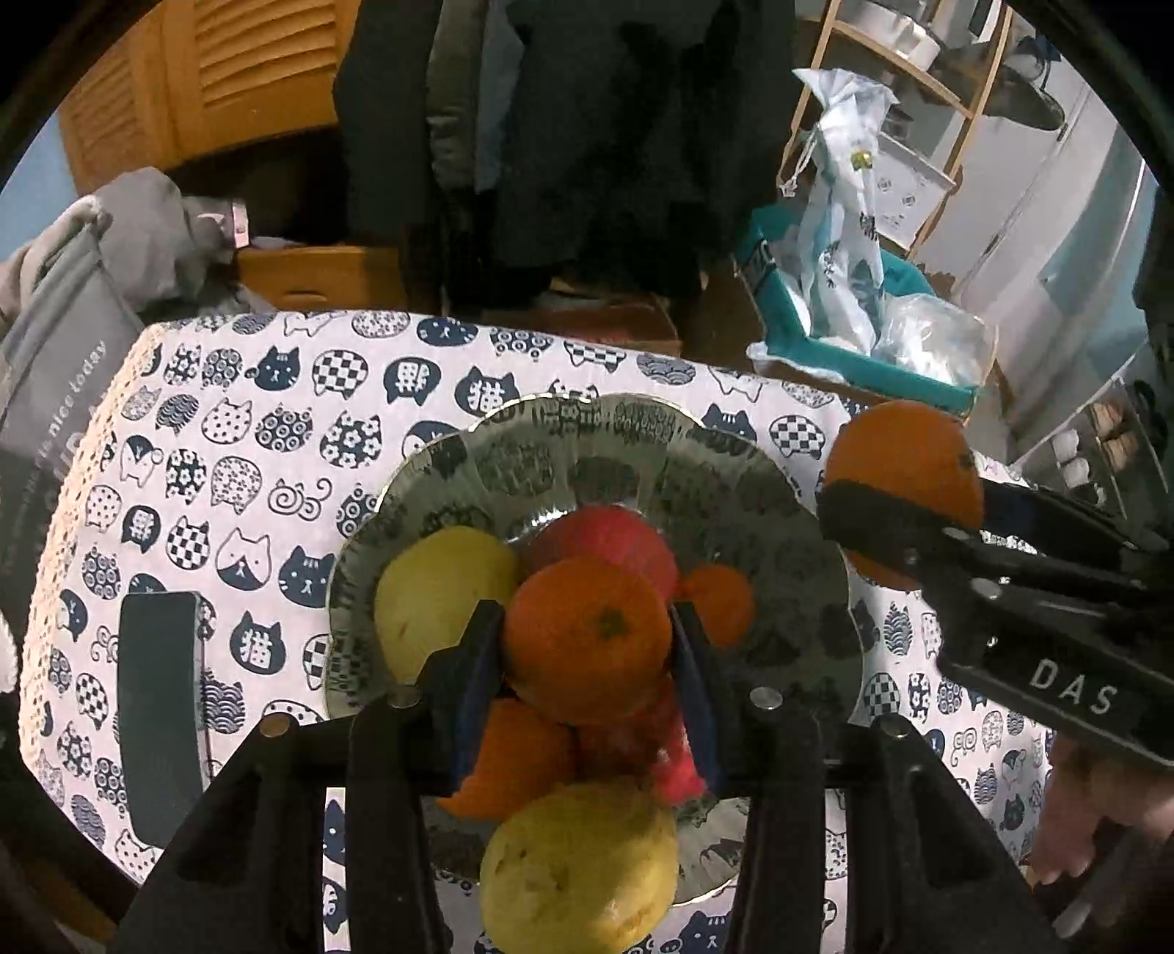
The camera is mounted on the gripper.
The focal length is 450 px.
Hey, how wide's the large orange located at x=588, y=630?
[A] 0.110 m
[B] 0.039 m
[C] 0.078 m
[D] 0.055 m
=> [B] 0.039 m
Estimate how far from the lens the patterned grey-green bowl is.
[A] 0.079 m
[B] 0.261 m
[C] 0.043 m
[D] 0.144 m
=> [B] 0.261 m
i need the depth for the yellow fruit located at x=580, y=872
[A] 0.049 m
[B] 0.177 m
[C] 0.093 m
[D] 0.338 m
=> [C] 0.093 m
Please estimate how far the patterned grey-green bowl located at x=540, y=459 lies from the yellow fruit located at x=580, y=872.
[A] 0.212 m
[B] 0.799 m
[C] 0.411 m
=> [A] 0.212 m
